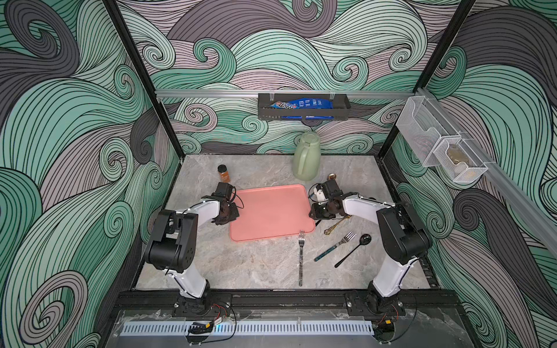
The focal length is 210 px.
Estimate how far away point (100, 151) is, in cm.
68.9
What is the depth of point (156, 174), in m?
1.020
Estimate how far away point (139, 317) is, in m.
0.724
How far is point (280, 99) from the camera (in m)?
0.973
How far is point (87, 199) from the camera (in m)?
0.641
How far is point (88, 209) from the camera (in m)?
0.647
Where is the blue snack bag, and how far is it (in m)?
(302, 103), 0.943 m
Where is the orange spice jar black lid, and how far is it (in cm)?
(222, 168), 104.0 cm
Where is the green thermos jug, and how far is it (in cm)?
(307, 155), 94.9 cm
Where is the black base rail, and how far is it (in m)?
(244, 304), 0.759 m
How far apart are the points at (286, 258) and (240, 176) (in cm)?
48.8
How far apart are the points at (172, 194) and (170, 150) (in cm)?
26.1
